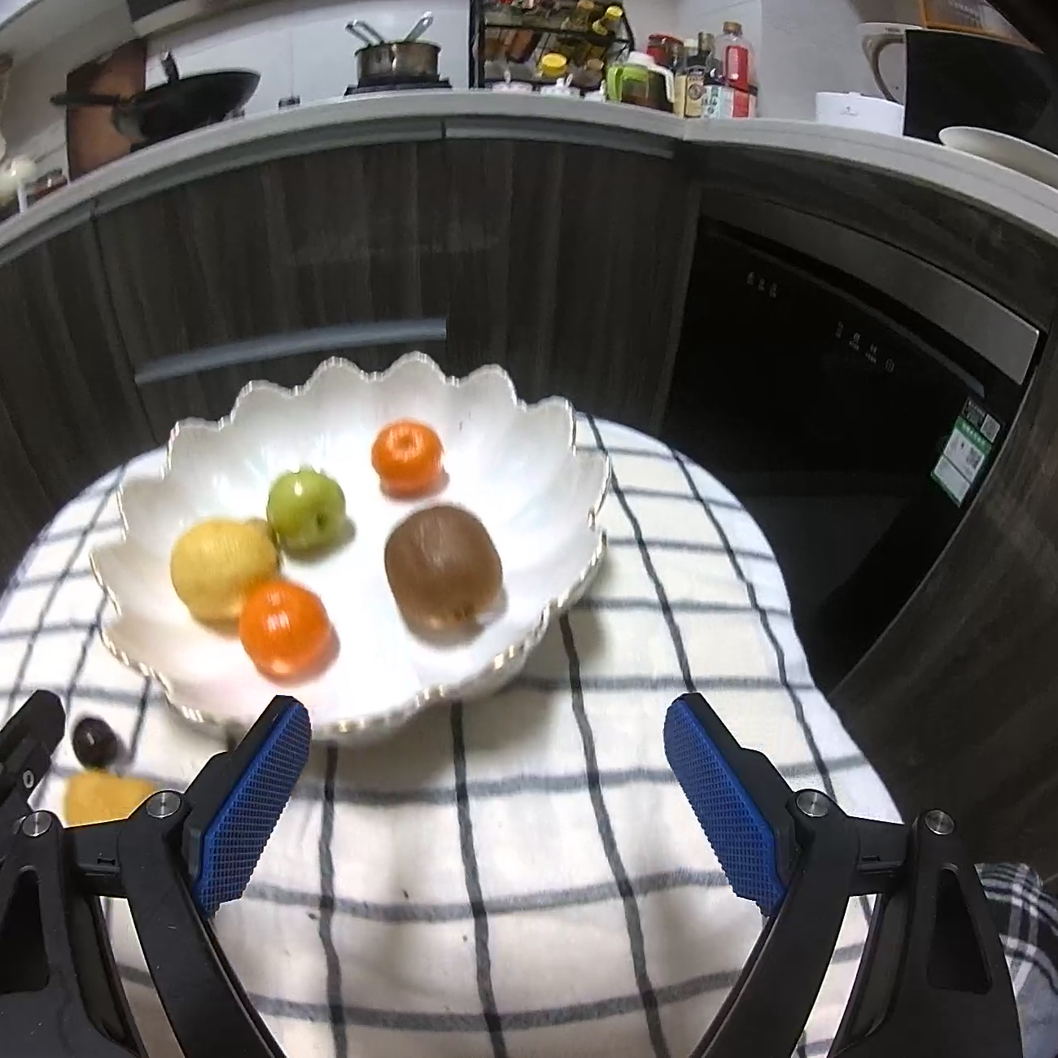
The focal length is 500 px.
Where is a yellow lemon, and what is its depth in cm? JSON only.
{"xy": [223, 560], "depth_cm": 23.0}
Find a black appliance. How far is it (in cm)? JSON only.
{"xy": [846, 383], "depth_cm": 41.1}
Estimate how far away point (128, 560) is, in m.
0.231
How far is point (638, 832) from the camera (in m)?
0.189
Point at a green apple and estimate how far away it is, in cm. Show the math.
Pixel: (304, 504)
Edge pixels: (296, 471), (316, 549)
Size in the image = sqrt((316 - 296)**2 + (549 - 471)**2) = 81 px
Physical size ~ 4.7 cm
Depth = focal length * physical size / size in the image = 500 * 4.7 / 81 = 29.0 cm
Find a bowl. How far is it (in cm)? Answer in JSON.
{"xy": [512, 461], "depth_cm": 32.0}
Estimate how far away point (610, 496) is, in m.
0.350
